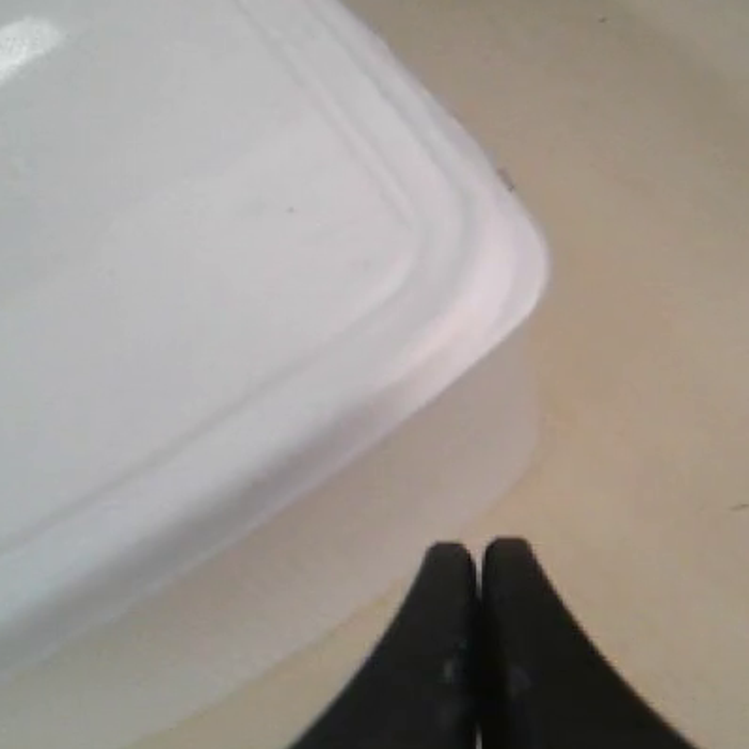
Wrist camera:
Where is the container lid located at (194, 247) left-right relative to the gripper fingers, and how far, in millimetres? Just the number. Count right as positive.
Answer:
-69
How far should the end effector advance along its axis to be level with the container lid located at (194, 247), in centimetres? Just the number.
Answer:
12.8
